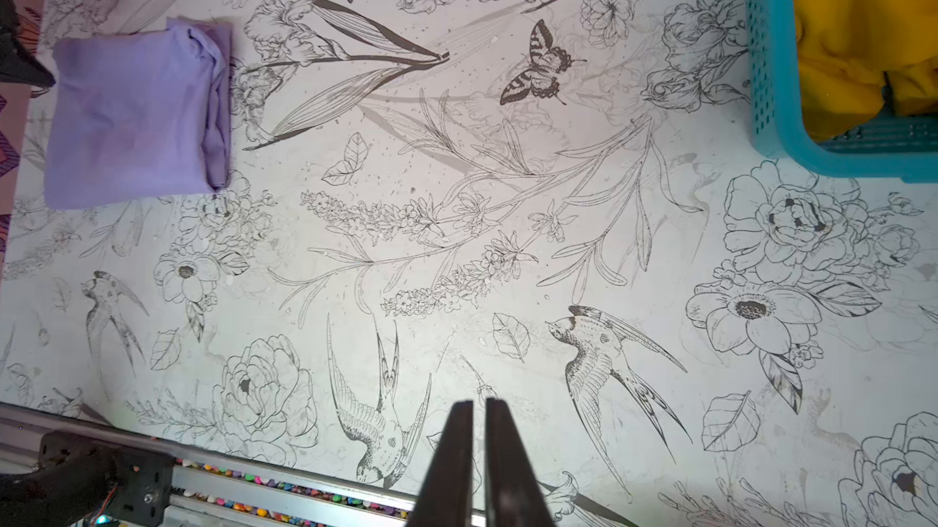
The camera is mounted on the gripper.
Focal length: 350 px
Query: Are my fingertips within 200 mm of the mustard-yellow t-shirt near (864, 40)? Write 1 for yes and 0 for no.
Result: 0
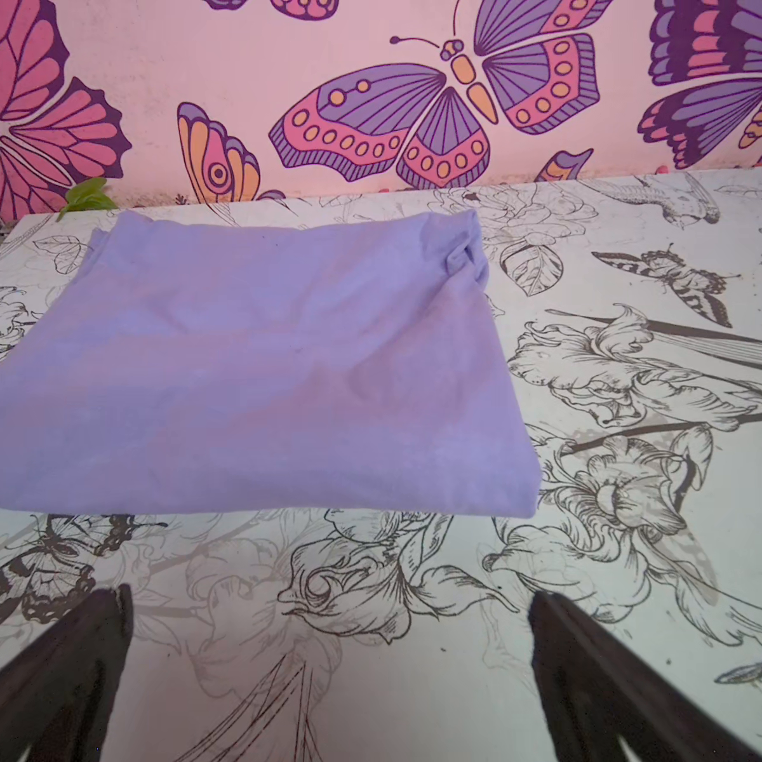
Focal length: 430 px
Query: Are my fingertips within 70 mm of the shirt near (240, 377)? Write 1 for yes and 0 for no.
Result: 0
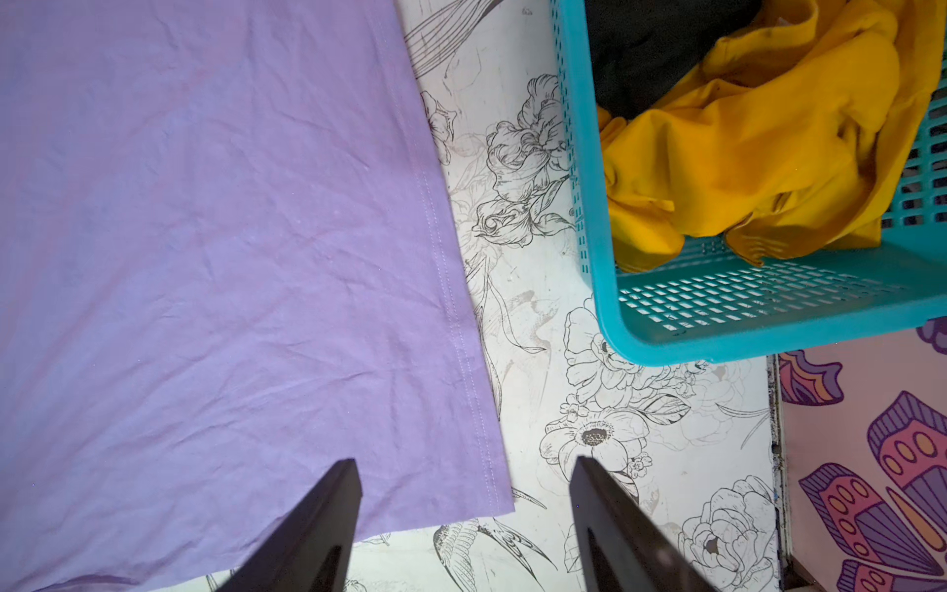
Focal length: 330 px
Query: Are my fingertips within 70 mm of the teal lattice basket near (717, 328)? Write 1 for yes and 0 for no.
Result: 0
